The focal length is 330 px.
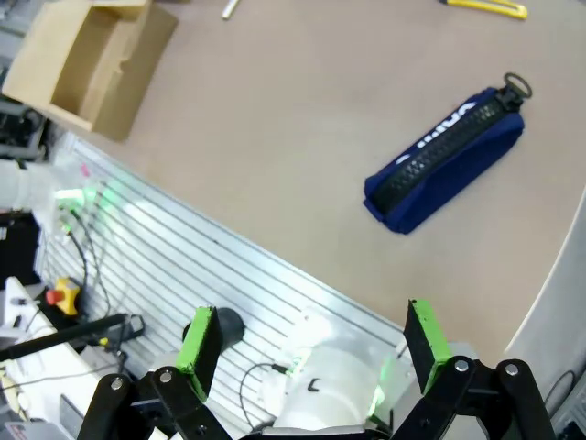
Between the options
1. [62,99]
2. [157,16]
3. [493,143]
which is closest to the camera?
[493,143]

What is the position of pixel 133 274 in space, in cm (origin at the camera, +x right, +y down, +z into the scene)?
(-37.2, 11.1, 71.0)

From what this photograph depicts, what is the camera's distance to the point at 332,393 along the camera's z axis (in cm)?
40.9

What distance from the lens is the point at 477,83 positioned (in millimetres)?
371

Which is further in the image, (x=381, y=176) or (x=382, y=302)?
(x=382, y=302)

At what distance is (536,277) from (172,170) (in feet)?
1.840

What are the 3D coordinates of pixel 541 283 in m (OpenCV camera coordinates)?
(0.333, 0.076, 0.354)

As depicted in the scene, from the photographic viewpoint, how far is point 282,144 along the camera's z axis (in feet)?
1.485

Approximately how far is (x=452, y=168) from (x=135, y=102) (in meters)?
0.502

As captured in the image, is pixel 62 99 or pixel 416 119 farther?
pixel 62 99

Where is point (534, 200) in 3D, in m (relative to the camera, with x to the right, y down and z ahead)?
(0.316, -0.034, 0.356)

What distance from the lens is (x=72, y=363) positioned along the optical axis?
2.190ft

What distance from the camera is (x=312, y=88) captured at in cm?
43.8

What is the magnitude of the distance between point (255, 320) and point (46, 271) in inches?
28.35

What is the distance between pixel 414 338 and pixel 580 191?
1.369 feet

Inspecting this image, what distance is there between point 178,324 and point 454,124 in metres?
0.641

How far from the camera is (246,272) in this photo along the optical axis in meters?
0.620

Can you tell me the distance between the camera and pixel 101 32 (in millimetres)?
520

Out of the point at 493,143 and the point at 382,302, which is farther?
the point at 382,302

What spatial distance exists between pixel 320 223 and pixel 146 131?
34.0 centimetres

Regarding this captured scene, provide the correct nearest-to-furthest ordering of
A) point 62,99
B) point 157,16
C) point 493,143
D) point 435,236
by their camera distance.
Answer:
point 493,143
point 435,236
point 157,16
point 62,99

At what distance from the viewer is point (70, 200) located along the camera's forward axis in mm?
712

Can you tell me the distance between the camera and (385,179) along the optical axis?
1.116 feet
